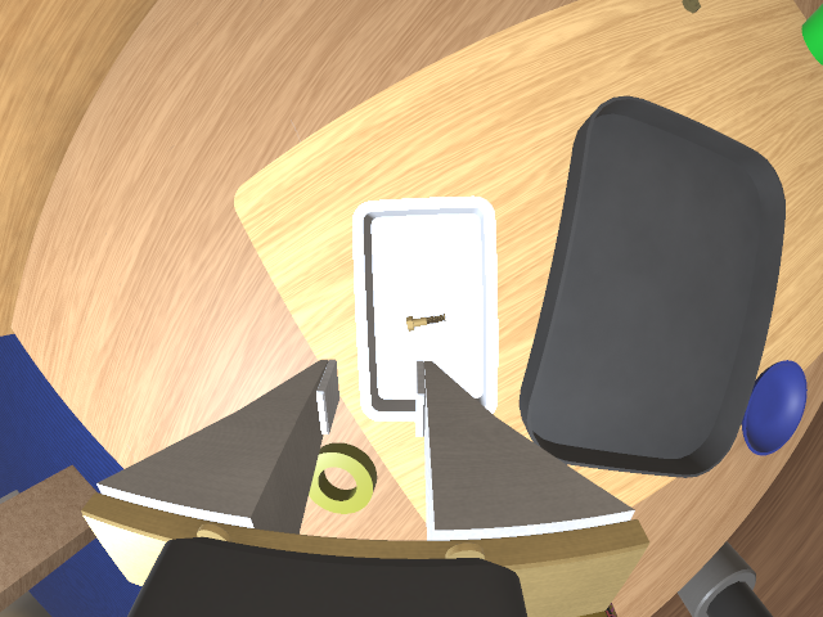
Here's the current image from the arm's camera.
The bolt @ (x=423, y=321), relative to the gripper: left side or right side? right
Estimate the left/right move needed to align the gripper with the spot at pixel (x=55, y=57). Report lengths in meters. left: 0.338 meters
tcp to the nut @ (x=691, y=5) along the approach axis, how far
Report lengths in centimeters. around 21.7 centimeters
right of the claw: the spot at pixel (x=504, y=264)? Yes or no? yes
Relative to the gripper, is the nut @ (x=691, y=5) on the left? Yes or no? no
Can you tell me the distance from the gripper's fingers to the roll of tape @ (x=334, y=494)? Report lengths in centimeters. around 23.9 centimeters
